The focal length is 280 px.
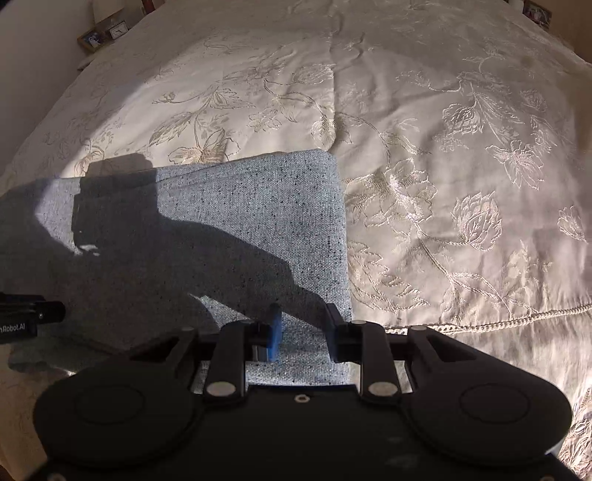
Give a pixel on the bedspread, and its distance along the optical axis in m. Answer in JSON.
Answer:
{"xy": [462, 166], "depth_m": 0.211}

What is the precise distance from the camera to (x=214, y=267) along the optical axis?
157mm

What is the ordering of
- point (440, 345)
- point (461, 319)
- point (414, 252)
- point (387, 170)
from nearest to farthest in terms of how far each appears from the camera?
point (440, 345) < point (461, 319) < point (414, 252) < point (387, 170)

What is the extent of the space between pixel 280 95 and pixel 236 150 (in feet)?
0.311

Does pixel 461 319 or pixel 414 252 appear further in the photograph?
pixel 414 252

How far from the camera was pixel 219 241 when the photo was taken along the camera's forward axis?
159 mm

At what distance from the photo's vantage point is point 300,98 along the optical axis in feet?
0.875

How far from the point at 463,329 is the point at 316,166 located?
0.141m

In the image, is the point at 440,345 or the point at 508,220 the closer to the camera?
the point at 440,345

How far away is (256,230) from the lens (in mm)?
157

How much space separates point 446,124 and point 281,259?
0.723ft

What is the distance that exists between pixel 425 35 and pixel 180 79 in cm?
42.1

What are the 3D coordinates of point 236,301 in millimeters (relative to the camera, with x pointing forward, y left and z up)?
(151, 38, -32)

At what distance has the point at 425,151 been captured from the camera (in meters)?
0.222

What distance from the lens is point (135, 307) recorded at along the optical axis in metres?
0.156

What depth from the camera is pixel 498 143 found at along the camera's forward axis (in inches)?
8.76

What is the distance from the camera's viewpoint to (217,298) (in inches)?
6.01

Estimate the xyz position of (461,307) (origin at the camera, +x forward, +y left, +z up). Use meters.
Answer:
(0.157, -0.103, -0.042)
